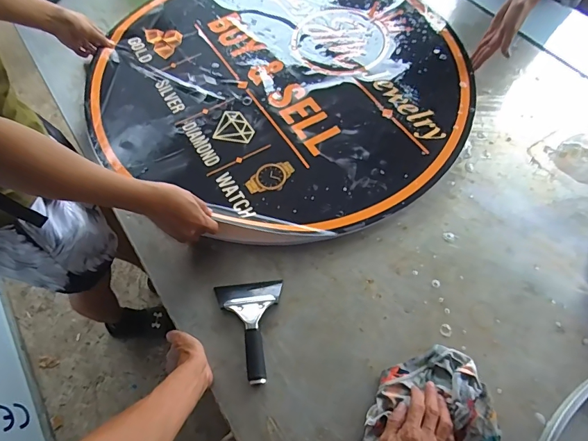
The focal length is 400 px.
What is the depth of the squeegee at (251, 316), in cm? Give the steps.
Edges: (253, 282), (253, 385)
Real span ≈ 17.5 cm
Span in the image = 385 - 282 = 103 px
Depth = focal length × real span / span in the image = 400 × 17.5 / 103 = 68.0 cm
